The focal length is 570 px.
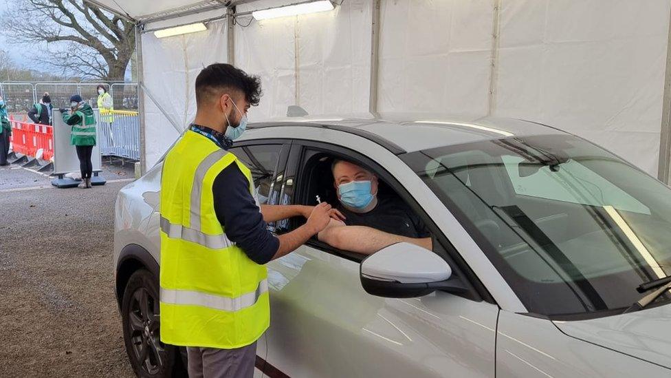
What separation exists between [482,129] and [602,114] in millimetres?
2985

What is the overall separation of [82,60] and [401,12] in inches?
1135

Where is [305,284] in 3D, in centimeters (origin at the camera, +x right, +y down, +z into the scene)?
(-12, 38, 227)

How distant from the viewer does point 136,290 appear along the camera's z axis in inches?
131

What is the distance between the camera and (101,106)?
16.6 meters

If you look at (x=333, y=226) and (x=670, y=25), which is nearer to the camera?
(x=333, y=226)

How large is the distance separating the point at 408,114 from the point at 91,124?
9.79 m

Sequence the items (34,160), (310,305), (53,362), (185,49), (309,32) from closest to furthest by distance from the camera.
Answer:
(310,305)
(53,362)
(309,32)
(185,49)
(34,160)

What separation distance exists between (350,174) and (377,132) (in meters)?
0.22

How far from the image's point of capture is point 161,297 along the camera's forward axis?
2.24m

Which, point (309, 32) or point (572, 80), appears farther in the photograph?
point (309, 32)

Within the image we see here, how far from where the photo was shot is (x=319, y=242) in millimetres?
2367

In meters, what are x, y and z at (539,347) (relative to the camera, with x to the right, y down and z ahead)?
(0.56, 0.43, 1.54)

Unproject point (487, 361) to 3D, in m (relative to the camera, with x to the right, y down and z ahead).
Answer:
(0.43, 0.49, 1.61)

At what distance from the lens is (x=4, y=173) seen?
46.3 ft

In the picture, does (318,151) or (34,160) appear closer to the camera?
(318,151)

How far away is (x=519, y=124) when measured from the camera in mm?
2744

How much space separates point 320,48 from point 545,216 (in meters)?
5.91

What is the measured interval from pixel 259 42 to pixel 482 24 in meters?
3.94

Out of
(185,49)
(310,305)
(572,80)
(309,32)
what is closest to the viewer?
(310,305)

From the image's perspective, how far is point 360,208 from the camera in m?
2.49

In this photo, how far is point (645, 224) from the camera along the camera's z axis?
2.14 m

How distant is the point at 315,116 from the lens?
9.77ft
